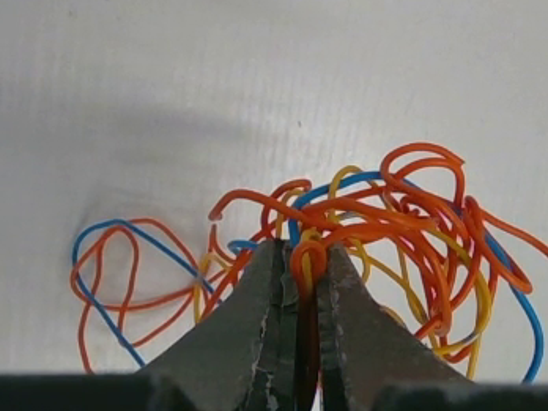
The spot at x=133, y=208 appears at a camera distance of 265 mm.
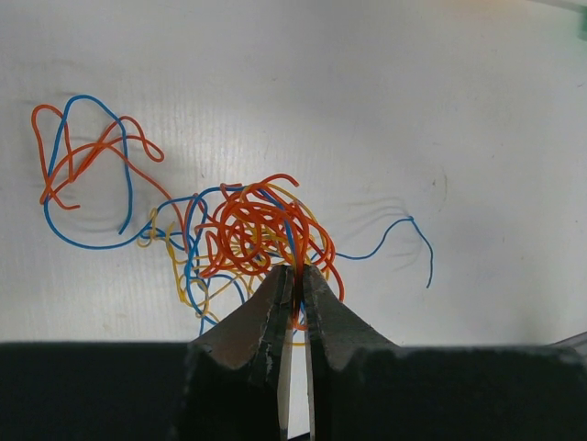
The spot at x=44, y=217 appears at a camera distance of 233 mm.
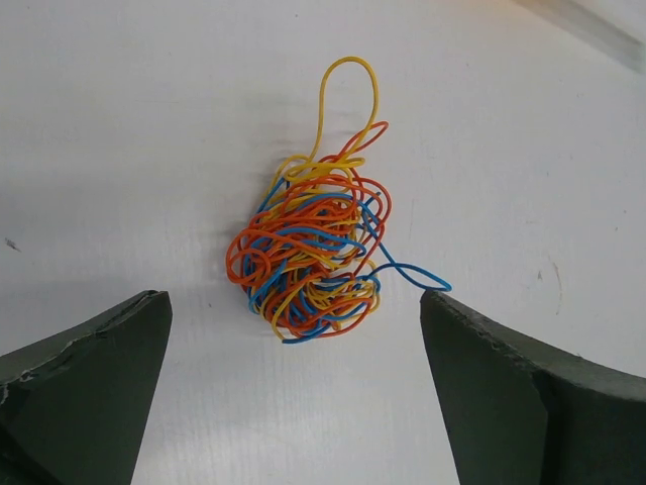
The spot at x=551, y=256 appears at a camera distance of 312 mm.
